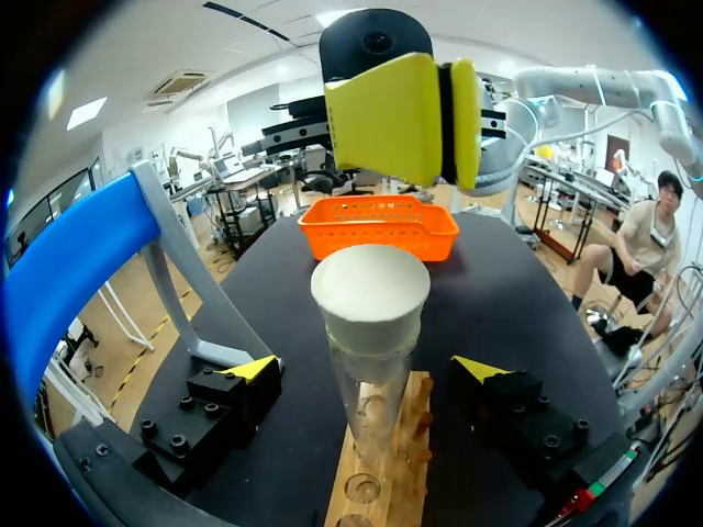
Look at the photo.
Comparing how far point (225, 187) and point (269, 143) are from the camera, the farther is point (225, 187).
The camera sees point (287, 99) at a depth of 402 centimetres.
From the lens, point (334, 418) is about 21 centimetres away.
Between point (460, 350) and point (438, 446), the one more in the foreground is point (438, 446).
